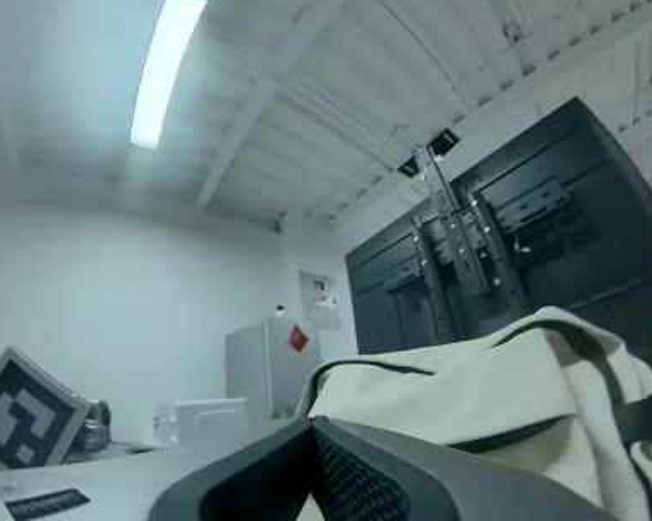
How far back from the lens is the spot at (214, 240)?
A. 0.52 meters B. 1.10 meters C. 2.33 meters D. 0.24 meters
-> C. 2.33 meters
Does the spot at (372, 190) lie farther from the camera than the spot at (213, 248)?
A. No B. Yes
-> B. Yes
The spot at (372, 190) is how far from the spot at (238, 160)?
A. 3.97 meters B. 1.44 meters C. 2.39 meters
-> B. 1.44 meters
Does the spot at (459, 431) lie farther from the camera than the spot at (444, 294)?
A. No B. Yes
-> A. No
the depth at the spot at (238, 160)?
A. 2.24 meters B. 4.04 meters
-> A. 2.24 meters
